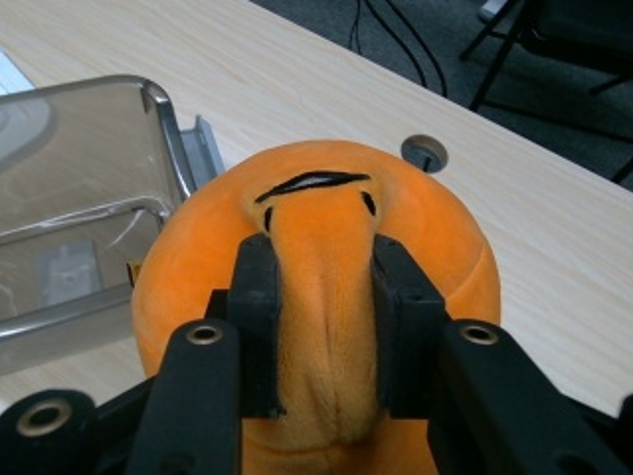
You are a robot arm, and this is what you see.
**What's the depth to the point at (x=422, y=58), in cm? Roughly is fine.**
About 144 cm from the camera.

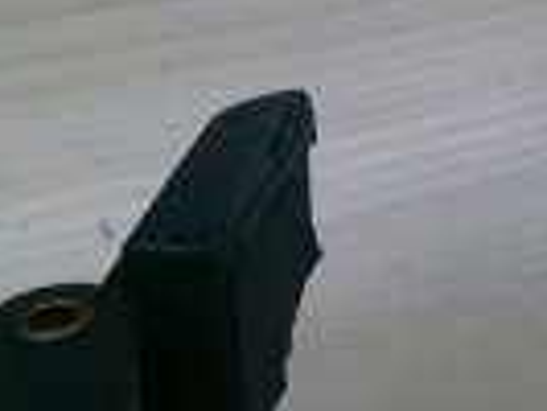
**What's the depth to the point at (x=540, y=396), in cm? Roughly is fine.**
About 20 cm from the camera.

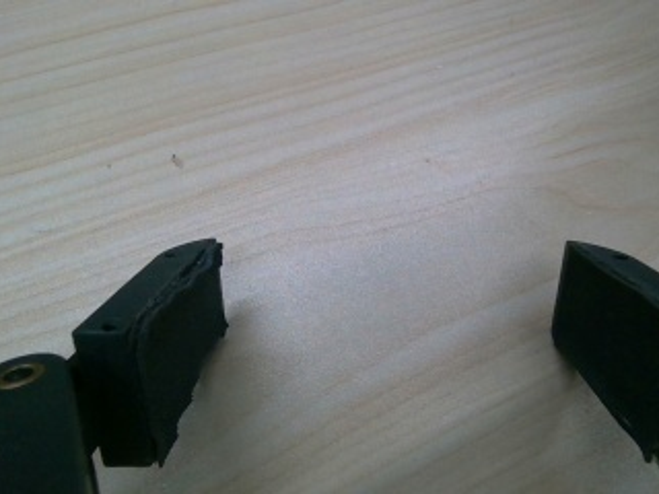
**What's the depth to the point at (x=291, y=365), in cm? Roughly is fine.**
About 10 cm from the camera.

